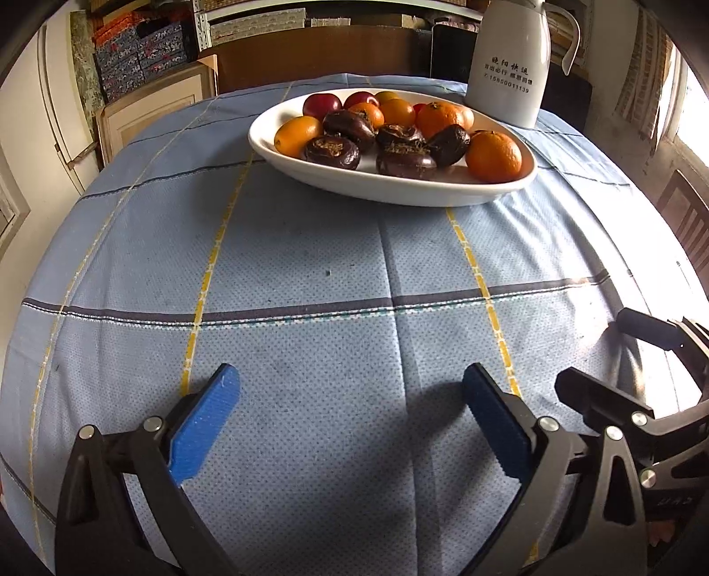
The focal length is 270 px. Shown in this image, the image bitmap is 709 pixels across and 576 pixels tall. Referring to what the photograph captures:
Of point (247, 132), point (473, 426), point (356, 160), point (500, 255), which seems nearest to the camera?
point (473, 426)

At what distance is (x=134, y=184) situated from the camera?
22.2 cm

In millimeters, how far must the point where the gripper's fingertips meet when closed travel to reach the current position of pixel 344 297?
33

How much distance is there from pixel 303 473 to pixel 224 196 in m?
0.198

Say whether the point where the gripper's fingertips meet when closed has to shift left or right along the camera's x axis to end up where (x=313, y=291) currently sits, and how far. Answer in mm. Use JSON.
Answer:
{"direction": "left", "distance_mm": 19}

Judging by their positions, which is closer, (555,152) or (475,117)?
(475,117)

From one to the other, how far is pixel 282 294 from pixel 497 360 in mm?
114

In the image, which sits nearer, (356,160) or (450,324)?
(450,324)

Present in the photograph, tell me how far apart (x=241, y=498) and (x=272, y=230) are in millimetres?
151

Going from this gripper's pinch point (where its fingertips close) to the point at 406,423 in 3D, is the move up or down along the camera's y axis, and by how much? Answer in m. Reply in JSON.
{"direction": "down", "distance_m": 0.020}

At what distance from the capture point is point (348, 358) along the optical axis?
11.9cm

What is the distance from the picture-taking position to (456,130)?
170mm

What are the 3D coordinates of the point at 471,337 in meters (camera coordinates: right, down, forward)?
(0.060, 0.023, 0.124)

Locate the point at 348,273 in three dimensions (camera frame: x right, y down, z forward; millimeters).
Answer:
(-1, -10, 147)

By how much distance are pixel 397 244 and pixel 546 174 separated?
235 mm

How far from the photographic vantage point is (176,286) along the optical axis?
0.142 m

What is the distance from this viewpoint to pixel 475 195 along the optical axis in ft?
0.449

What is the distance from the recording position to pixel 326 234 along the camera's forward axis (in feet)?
0.538

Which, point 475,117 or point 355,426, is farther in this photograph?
point 475,117

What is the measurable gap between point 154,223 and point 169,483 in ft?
0.681

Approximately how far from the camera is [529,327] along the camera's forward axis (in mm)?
126

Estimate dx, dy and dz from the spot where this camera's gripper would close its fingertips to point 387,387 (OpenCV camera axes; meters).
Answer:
(0.016, 0.006, -0.020)

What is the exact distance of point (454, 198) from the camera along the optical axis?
14.1cm

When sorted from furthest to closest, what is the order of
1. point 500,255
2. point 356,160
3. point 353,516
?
point 356,160 > point 500,255 > point 353,516

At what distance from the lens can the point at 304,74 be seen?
0.820m

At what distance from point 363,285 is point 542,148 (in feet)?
1.227

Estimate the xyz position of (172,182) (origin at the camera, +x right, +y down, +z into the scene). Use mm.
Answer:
(-178, -109, 213)
